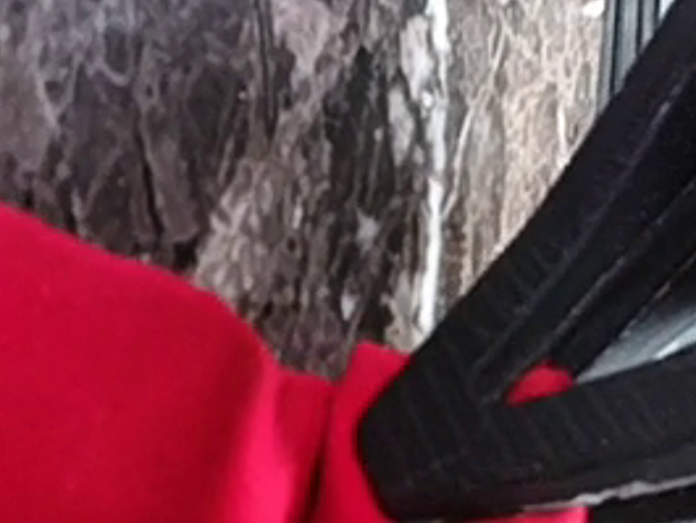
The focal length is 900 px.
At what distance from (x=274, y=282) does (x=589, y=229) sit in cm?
3.6

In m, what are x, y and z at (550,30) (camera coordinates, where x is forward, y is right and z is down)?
(0.209, 0.048, -0.056)

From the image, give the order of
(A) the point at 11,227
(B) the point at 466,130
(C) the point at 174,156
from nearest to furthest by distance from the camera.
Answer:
1. (A) the point at 11,227
2. (C) the point at 174,156
3. (B) the point at 466,130

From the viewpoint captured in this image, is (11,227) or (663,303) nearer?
(11,227)

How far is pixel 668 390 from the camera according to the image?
80mm

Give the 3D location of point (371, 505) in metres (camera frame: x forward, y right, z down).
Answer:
(0.092, 0.002, 0.026)

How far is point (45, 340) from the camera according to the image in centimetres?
6.5

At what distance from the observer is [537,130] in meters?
0.20

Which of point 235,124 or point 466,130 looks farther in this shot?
point 466,130

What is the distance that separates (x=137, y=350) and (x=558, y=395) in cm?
4.1

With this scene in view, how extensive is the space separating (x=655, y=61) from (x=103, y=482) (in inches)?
3.07

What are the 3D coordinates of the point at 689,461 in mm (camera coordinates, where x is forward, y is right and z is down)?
(79, 32, 19)

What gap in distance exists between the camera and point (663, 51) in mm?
103

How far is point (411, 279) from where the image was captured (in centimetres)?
13.5

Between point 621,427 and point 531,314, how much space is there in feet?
0.06

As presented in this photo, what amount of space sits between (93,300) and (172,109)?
0.03m

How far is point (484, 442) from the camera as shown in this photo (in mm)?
88

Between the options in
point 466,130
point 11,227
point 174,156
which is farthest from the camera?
point 466,130

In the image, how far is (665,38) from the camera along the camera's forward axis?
0.10 m

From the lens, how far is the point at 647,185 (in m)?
0.10

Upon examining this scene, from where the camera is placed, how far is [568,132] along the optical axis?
0.712 feet

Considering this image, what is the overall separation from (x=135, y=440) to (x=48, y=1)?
0.125ft

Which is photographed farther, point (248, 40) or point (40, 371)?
point (248, 40)
